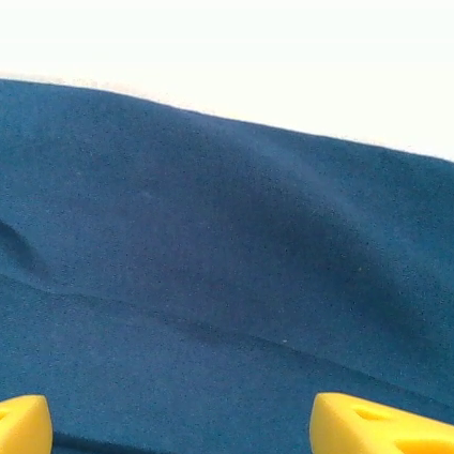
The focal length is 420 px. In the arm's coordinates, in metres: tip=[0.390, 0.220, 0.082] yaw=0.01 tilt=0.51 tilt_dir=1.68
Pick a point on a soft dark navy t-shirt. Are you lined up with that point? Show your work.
Soft dark navy t-shirt: pixel (171, 272)
Going straight down, the gripper lands at: (188, 362)
Gap right in the image ≈ -0.006 m
Gap up in the image ≈ 0.033 m
Image right, in the arm's axes = (cos(yaw), sin(yaw)) = (cos(0.01), sin(0.01)) = (1.000, 0.010)
Image up, in the arm's axes = (-sin(yaw), cos(yaw)) = (-0.010, 1.000)
Move = gap right × image right + gap up × image up = -0.006 × (1.000, 0.010) + 0.033 × (-0.010, 1.000) = (-0.006, 0.033) m
Target = tip + move = (0.390, 0.220) + (-0.006, 0.033) = (0.384, 0.253) m
Distance to move = √((-0.006)² + 0.033²) = 0.034 m
Lined up (within 0.02 m)? 0.034 ≥ 0.02, so no
